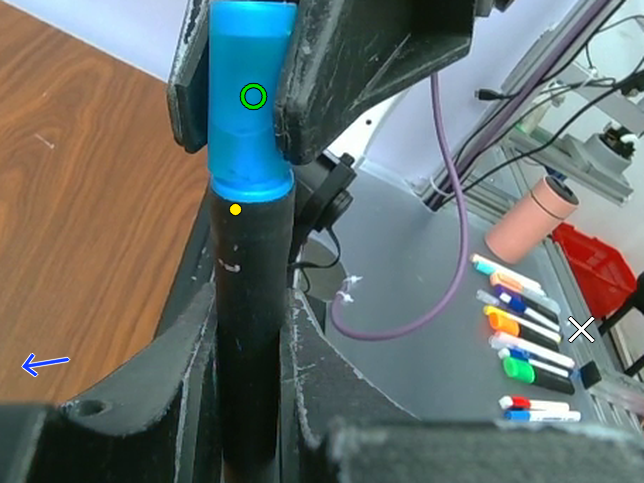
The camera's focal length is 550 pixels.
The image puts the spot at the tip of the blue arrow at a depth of thirty-nine centimetres.
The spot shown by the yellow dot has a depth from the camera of ten centimetres.
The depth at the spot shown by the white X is eighty-five centimetres.
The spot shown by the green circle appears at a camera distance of nine centimetres.
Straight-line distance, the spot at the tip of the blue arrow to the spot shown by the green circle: thirty-eight centimetres.
